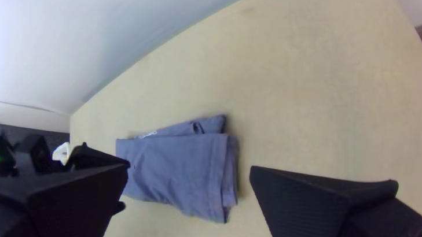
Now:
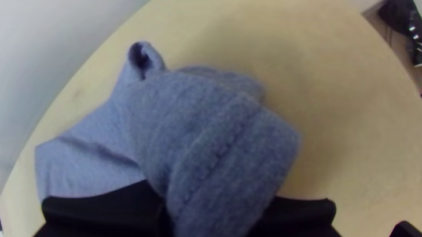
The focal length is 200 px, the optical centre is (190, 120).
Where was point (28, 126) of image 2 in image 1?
[147, 39]
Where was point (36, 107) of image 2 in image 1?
[166, 22]
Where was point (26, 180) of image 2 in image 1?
[158, 72]
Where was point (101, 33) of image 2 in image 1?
out of view
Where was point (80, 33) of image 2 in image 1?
out of view
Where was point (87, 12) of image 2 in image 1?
out of view
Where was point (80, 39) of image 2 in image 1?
out of view
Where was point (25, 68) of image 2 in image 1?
out of view
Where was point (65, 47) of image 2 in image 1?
out of view
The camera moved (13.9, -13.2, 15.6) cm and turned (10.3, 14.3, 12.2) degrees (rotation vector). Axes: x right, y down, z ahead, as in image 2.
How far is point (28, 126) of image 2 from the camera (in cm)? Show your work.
In image 1: (147, 39)
Lens distortion: too large to triangulate
Depth by eye ≈ 44.4 cm
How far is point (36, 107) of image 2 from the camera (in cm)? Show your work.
In image 1: (166, 22)
Lens distortion: too large to triangulate
Depth by eye ≈ 40.7 cm
